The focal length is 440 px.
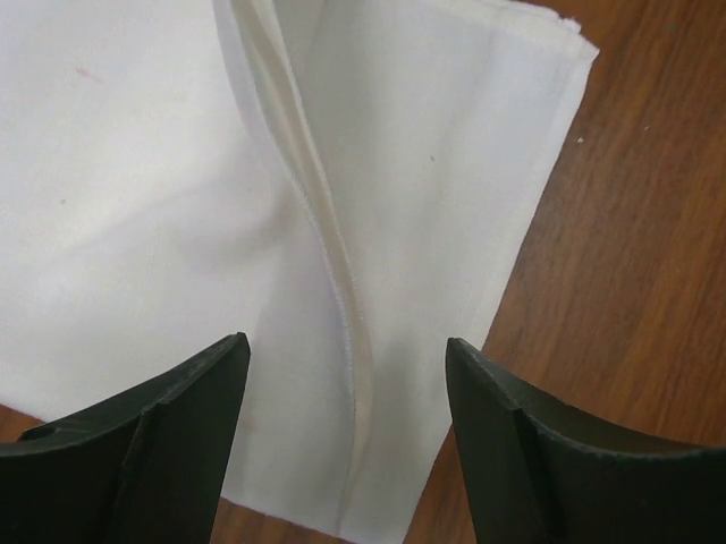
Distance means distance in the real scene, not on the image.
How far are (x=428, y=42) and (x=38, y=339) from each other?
21.5 centimetres

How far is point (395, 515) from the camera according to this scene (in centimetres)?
18.8

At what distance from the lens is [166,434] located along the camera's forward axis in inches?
3.40

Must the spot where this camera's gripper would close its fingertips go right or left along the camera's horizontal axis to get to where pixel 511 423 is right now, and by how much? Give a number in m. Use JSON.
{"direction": "right", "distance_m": 0.035}

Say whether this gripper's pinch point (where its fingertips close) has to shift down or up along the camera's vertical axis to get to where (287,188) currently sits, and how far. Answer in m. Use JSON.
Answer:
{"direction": "up", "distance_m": 0.061}

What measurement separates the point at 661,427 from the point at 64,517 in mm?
215

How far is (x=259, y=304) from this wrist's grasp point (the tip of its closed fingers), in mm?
59

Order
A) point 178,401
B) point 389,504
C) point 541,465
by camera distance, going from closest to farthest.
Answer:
point 541,465 → point 178,401 → point 389,504

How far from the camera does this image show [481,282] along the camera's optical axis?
191 mm

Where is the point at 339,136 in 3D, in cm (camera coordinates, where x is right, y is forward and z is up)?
(-1.3, 19.2, 6.1)

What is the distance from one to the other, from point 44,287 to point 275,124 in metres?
0.124

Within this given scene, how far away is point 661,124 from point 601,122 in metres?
0.027

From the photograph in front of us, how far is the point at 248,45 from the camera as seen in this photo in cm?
18.2

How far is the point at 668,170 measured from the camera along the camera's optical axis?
0.194 meters

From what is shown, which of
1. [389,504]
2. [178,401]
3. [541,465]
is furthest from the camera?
[389,504]

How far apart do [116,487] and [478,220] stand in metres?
0.161

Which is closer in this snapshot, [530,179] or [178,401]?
[178,401]

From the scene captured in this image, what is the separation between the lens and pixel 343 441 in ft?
0.621

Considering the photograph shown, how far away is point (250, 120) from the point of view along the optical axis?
18.9cm

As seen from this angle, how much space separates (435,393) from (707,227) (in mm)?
141

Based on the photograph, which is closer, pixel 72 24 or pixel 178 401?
pixel 178 401

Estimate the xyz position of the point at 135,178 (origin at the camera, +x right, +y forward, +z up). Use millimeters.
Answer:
(-103, 192, 43)

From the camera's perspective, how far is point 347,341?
0.185 meters

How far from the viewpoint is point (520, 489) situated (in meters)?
0.078

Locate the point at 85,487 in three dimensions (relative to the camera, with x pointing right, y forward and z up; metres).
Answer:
(-0.040, 0.062, -0.030)

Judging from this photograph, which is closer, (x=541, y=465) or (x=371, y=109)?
(x=541, y=465)

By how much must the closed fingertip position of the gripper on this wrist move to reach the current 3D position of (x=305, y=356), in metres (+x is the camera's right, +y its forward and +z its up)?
(-0.019, 0.040, -0.010)
